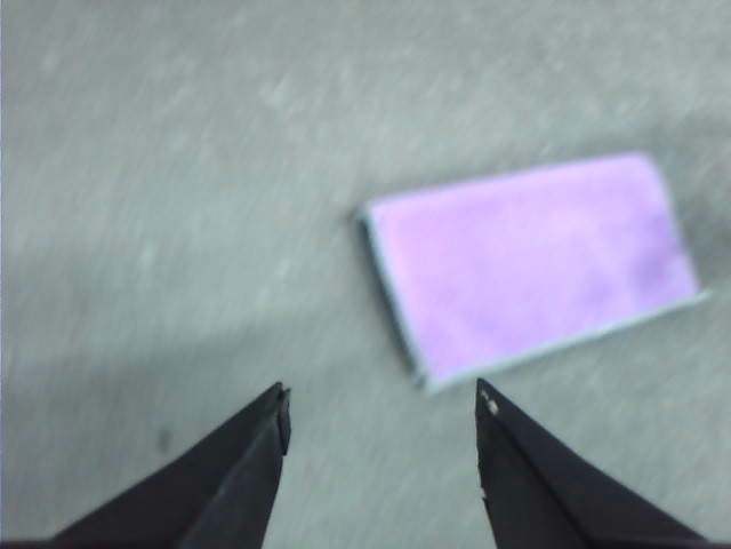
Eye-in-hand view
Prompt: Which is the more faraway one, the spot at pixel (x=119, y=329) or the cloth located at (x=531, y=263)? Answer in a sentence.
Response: The cloth located at (x=531, y=263) sits farther back.

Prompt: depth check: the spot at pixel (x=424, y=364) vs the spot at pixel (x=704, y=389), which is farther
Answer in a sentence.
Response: My answer is the spot at pixel (x=704, y=389).

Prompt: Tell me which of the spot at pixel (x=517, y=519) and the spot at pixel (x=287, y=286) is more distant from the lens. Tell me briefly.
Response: Farther: the spot at pixel (x=287, y=286)

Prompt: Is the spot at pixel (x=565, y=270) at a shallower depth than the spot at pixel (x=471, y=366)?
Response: No.

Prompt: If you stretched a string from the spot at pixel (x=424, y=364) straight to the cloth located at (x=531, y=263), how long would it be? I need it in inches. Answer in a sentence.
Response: It's about 4.3 inches.

